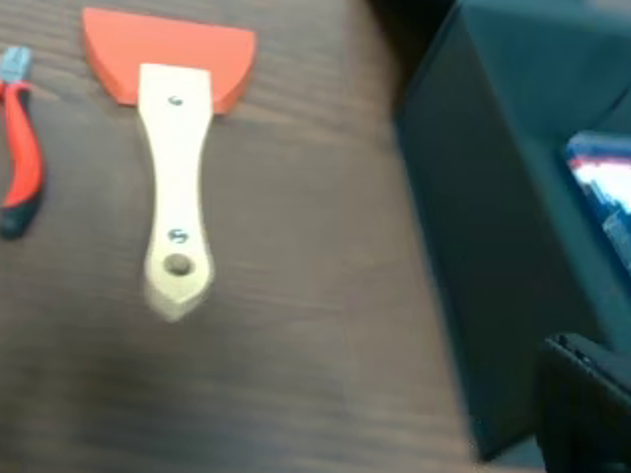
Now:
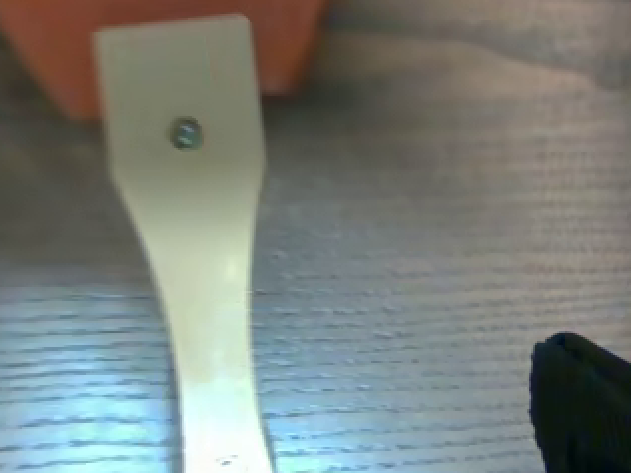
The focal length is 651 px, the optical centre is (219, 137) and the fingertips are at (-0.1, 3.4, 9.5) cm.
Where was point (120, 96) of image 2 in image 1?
[149, 84]
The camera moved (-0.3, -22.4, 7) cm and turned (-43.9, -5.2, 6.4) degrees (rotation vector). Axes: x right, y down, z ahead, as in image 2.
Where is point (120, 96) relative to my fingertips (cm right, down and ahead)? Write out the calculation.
In image 1: (149, 84)
Lens distortion: small
With the camera's turn undone = (149, 84) rotated by (43.9, 5.2, -6.4) degrees = (145, -584)
Shift in y = -584 − 96 = -680 px
Pixels from centre = -584 − 137 = -721 px
Depth = (focal length × move down − pixels from centre × move ahead) ÷ shift = (651 × (-22.4) − (-721) × 7) ÷ (-680) = (-14582.4 − (-5047)) ÷ (-680) = -9535.4 ÷ (-680) = 14.0 cm
Right of the camera = (x − centre x) × depth ÷ focal length = (120 − 219) × 14.0 ÷ 651 = -2.1 cm
Down from the camera = (y − centre y) × depth ÷ focal length = (96 − 137) × 14.0 ÷ 651 = -0.9 cm
From the fingertips = (right, down, depth) − fingertips = (-2.1, -0.9, 14.0) − (-0.1, 3.4, 9.5) = (-2.0, -4.3, 4.5) cm
Between the fingers? no
